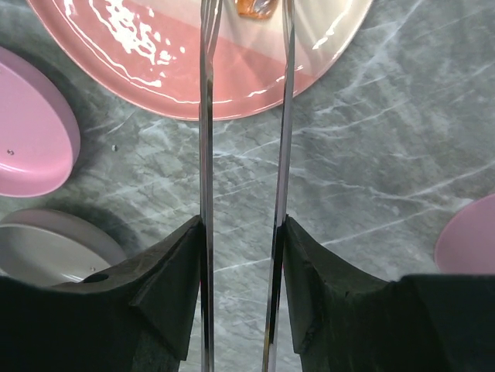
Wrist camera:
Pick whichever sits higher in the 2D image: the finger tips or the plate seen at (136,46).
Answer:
The plate seen at (136,46).
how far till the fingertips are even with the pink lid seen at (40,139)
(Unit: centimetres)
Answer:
8.4 centimetres.
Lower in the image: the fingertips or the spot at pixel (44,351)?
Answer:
The spot at pixel (44,351).
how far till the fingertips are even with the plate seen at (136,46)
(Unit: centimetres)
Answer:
10.7 centimetres.
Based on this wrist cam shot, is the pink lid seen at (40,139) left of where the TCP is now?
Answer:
Yes.
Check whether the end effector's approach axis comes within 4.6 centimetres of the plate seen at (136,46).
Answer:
No.
